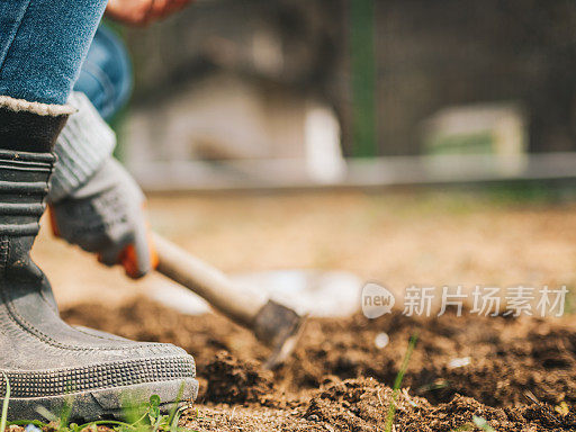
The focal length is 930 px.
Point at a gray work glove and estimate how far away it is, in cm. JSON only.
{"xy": [98, 195], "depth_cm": 84.9}
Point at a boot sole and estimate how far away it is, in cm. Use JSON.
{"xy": [91, 401], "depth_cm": 70.5}
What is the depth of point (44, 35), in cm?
70.7
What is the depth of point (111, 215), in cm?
85.7
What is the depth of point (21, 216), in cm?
74.7
